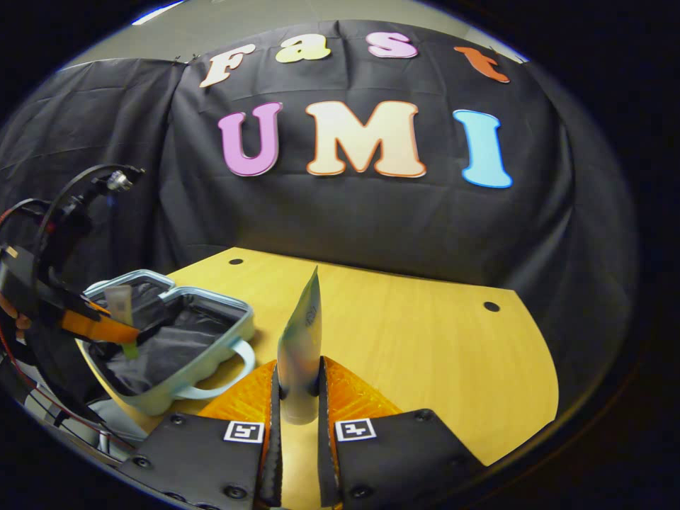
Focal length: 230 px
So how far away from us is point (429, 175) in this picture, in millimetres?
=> about 615 mm
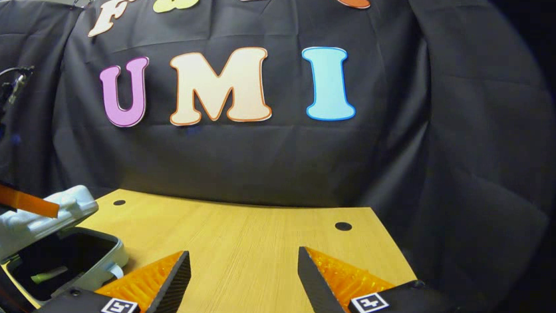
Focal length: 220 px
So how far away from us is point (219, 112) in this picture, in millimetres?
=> about 700 mm
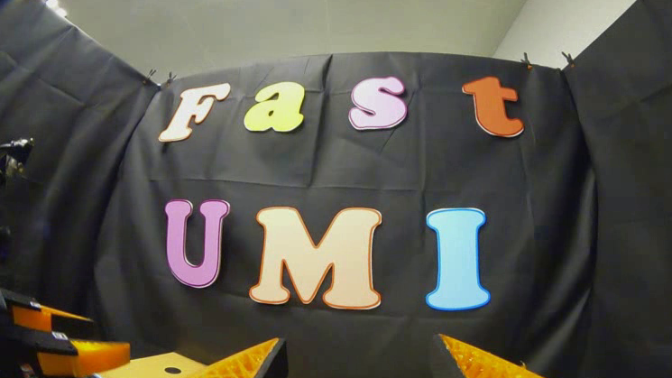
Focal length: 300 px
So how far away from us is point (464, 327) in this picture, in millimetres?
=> about 598 mm
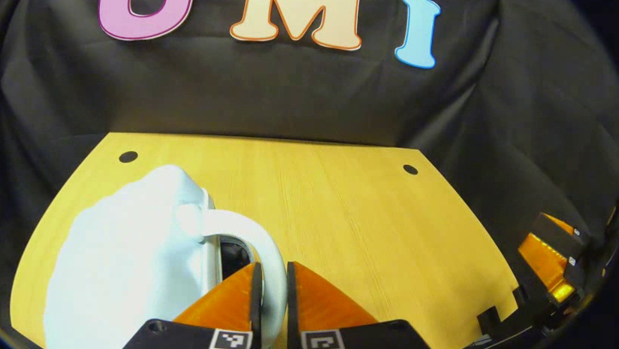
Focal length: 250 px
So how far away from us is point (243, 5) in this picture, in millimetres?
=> about 408 mm
